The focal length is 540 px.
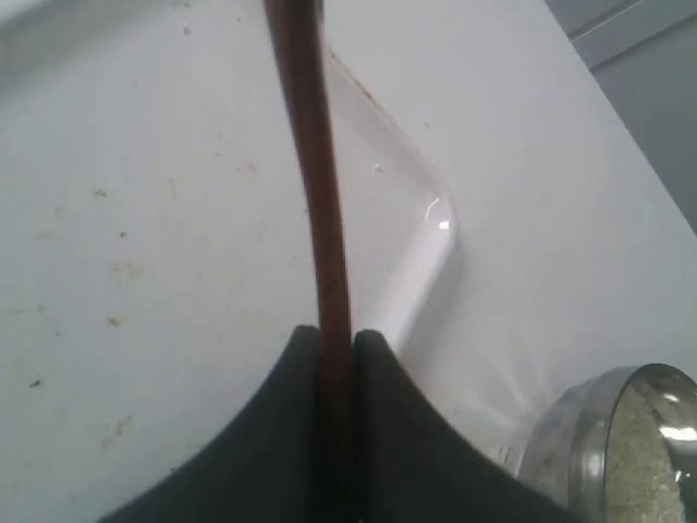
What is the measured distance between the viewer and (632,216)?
429mm

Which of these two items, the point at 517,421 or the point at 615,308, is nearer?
the point at 517,421

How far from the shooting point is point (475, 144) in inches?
13.47

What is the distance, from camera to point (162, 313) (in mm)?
195

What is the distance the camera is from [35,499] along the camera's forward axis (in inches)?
6.18

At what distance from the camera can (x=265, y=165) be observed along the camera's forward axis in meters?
0.241

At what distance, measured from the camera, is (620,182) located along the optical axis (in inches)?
17.11

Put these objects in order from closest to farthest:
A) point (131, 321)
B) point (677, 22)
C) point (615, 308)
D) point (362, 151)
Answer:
point (131, 321) < point (362, 151) < point (615, 308) < point (677, 22)

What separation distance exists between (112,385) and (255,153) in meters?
0.112

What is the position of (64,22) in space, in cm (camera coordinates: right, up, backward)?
(-10.9, 8.3, -20.9)

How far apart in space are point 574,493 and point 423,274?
0.374 ft

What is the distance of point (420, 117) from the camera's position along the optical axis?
31.8 cm

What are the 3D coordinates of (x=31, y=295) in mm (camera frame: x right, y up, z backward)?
(-102, -19, -174)

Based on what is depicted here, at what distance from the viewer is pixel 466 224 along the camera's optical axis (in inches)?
12.28

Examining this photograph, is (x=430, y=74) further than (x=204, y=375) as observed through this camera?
Yes

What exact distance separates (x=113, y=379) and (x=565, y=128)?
0.363 meters

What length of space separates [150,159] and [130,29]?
5.8cm

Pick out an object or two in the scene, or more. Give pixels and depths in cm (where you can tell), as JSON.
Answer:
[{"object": "bowl", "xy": [588, 446], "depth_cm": 21.6}, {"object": "white tray", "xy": [131, 218], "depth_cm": 20.0}, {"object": "spoon", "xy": [312, 162]}]
